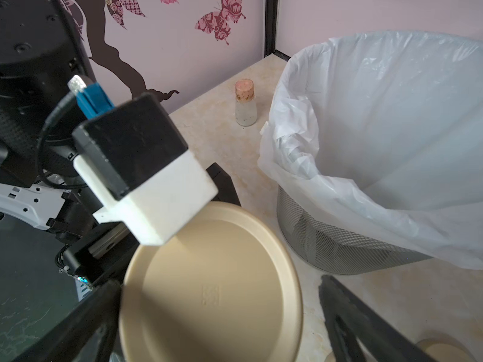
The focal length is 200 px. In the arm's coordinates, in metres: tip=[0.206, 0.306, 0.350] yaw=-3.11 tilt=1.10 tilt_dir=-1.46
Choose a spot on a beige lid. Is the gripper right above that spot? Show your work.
Beige lid: at (210, 313)
Where the gripper would land: (222, 289)
Error right in the picture ≈ -0.005 m
Error up in the picture ≈ -0.008 m
Picture right, in the arm's axes = (cos(yaw), sin(yaw)) = (cos(-3.11), sin(-3.11)) = (-1.000, -0.032)
Picture up, in the arm's axes = (-sin(yaw), cos(yaw)) = (0.032, -1.000)
Move = error right * picture right + error up * picture up = -0.005 * (-1.000, -0.032) + (-0.008) * (0.032, -1.000) = (0.005, 0.008) m
New position = tip + move = (0.206, 0.306) + (0.005, 0.008) = (0.211, 0.314) m
Distance to move = sqrt(0.005^2 + 0.008^2) = 0.009 m
Lined up (within 0.02 m)? 0.009 < 0.02, so yes
